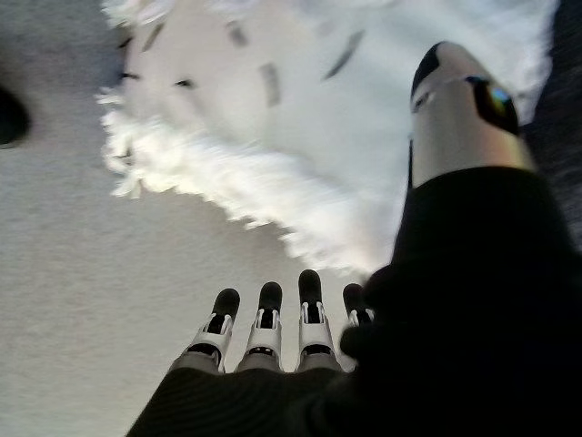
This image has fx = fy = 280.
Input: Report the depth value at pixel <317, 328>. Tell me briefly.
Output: The distance between the lens and pixel <317, 328> is 0.112 m.
